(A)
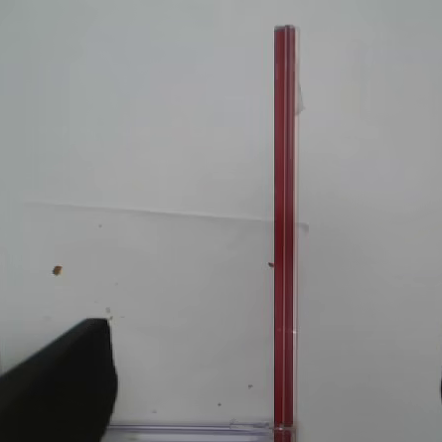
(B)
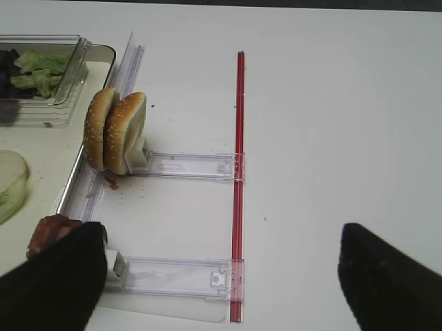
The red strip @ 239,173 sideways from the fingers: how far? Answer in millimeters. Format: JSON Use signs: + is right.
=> {"right_mm": 22}
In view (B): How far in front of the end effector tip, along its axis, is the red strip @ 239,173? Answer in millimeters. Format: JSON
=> {"result_mm": 268}
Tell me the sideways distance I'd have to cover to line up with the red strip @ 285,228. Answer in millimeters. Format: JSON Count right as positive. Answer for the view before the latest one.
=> {"right_mm": 4}
